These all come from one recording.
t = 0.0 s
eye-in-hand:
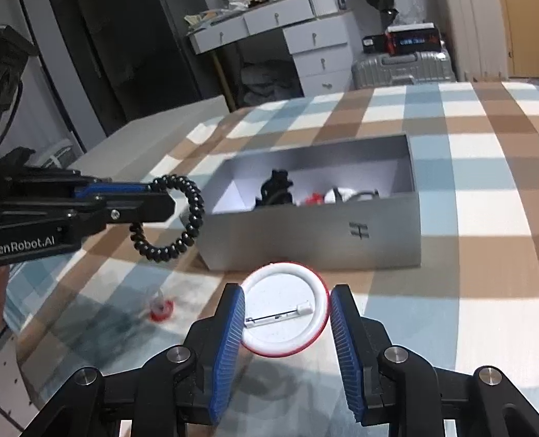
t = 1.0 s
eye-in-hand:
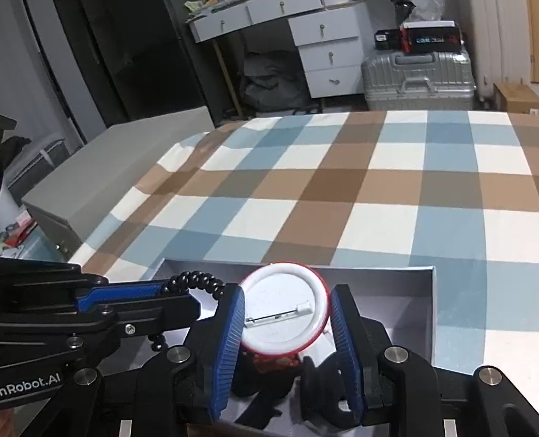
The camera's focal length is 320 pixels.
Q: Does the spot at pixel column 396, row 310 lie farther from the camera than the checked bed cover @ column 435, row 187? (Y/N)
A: N
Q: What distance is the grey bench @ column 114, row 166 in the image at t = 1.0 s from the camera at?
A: I'd estimate 500 millimetres.
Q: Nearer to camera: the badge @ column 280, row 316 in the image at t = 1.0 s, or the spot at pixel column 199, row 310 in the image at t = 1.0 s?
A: The badge @ column 280, row 316 in the image at t = 1.0 s is in front.
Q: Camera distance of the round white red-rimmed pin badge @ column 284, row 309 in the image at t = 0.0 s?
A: Around 122 millimetres.
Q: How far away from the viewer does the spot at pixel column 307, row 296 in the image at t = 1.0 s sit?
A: Somewhere near 124 millimetres.
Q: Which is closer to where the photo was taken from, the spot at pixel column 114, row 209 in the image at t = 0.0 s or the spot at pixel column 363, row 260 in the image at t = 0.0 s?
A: The spot at pixel column 114, row 209 in the image at t = 0.0 s, I think.
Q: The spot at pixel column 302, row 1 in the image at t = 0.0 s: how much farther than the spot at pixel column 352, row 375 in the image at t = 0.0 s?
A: Just about 1276 millimetres.
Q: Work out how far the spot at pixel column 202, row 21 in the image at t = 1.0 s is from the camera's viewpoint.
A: About 1535 millimetres.
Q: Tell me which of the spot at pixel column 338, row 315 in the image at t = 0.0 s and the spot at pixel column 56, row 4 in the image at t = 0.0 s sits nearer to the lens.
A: That would be the spot at pixel column 338, row 315 in the image at t = 0.0 s.
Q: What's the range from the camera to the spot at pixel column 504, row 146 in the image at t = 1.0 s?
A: That's 299 millimetres.
